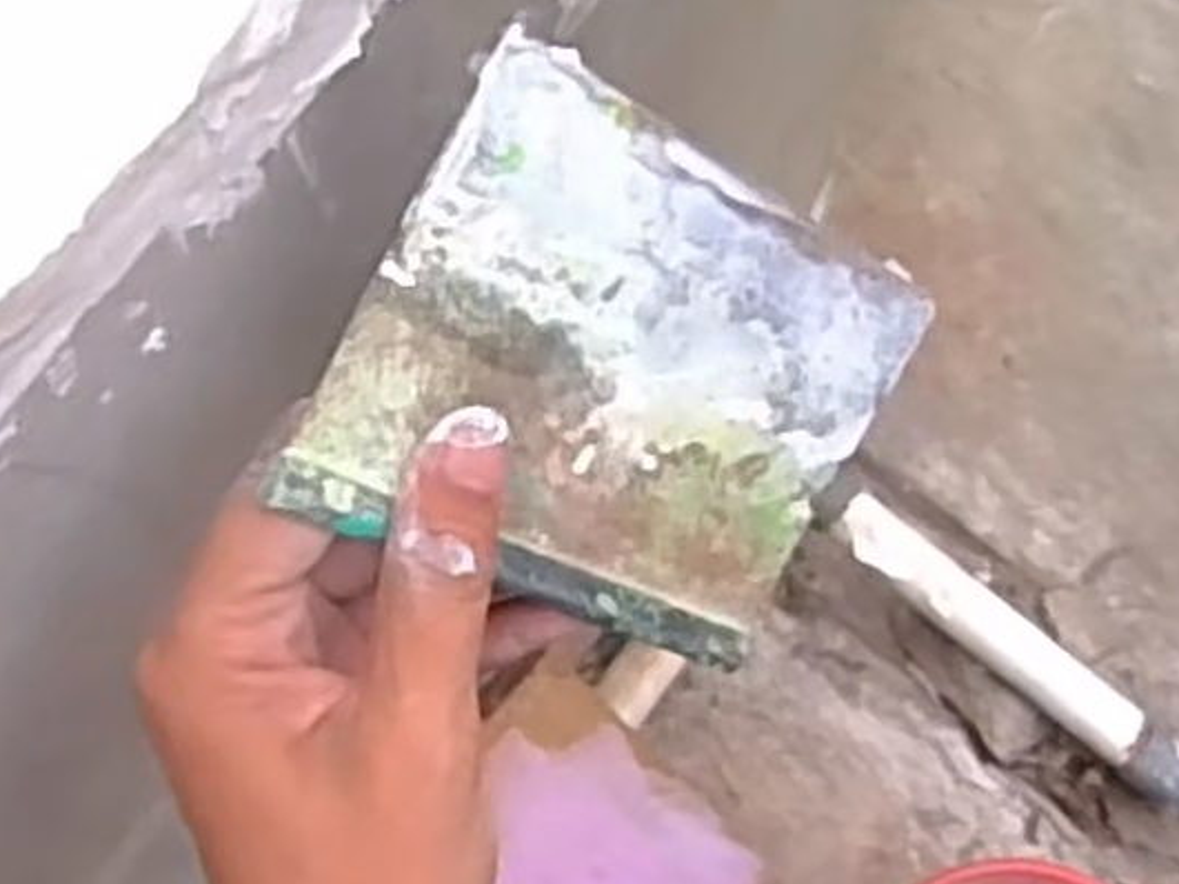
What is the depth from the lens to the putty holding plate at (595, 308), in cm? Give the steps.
Opposite edges: (575, 51), (321, 525)
Real size parallel to the image plane ≈ 10.0 cm
Apparent size = √((575 - 321)² + (525 - 51)²) = 538 px
Focal length ≈ 1740 px
Depth = focal length × real size / apparent size = 1740 × 10.0 / 538 = 32.3 cm
